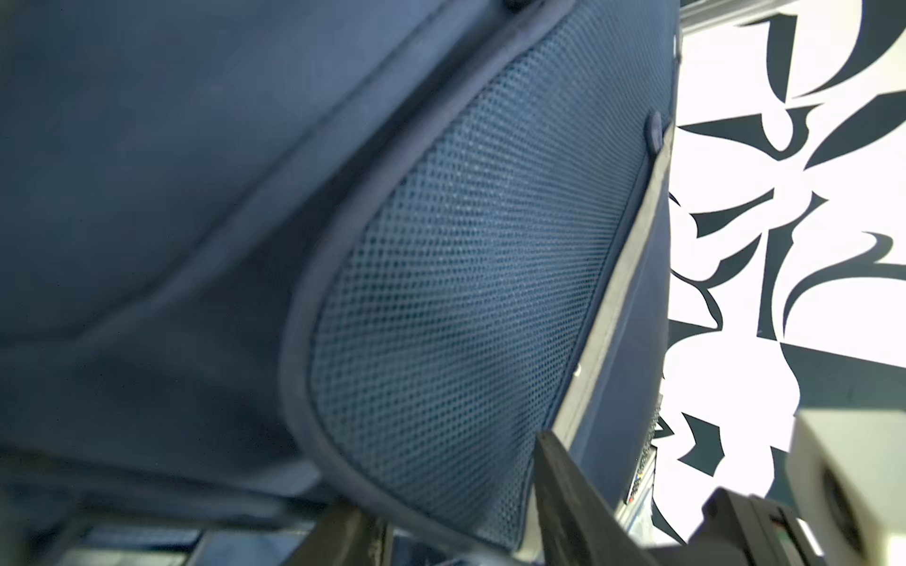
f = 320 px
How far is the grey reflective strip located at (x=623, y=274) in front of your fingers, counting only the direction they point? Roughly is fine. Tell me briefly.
6 centimeters more.
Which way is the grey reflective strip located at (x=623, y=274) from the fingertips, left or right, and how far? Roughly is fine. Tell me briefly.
Should be 7 centimeters to the right.
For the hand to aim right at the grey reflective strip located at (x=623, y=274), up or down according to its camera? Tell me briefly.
Up, toward the grey reflective strip located at (x=623, y=274).
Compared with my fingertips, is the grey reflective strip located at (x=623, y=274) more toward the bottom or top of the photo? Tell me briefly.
The grey reflective strip located at (x=623, y=274) is nearer the top of the photo than the fingertips.
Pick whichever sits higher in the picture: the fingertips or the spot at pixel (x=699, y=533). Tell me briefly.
In the picture, the fingertips appear higher than the spot at pixel (x=699, y=533).
